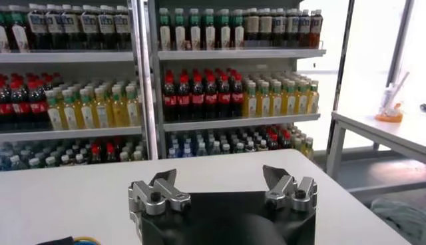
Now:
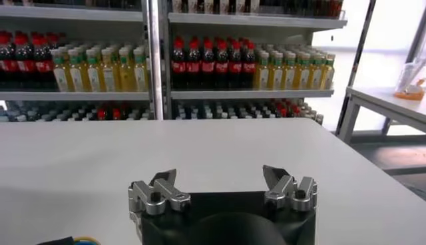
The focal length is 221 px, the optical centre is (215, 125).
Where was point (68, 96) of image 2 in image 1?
[61, 135]
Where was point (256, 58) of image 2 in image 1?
[244, 88]
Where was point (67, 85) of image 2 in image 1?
[61, 124]
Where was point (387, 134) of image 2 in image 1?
[378, 149]
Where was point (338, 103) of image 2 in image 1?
[326, 124]
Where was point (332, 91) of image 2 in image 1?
[319, 114]
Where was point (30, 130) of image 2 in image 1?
[23, 179]
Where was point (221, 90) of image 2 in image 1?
[212, 120]
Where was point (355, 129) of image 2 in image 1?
[345, 147]
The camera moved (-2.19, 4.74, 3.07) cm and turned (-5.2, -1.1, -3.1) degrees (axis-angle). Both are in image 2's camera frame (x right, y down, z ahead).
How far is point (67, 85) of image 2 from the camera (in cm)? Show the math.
In image 1: (61, 124)
Lens distortion: small
With the camera's turn undone = (61, 124) rotated by (5.2, 1.1, 3.1) degrees = (67, 96)
Parallax in y = 96 - 85 = 11 px
Pixels from centre = 96 - 125 = -29 px
Depth = (focal length * move down - pixels from centre * move ahead) / parallax = (221 * 4.74 - (-29) * 3.07) / 11 = (1047.54 - (-89.03)) / 11 = 1136.57 / 11 = 103.3 cm
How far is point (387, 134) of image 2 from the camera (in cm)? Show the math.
In image 1: (378, 149)
Lens distortion: small
With the camera's turn undone = (378, 149) rotated by (5.2, 1.1, 3.1) degrees = (382, 138)
Parallax in x = 382 - 387 = -5 px, too small to triangulate
Estimated depth: about 221.5 cm
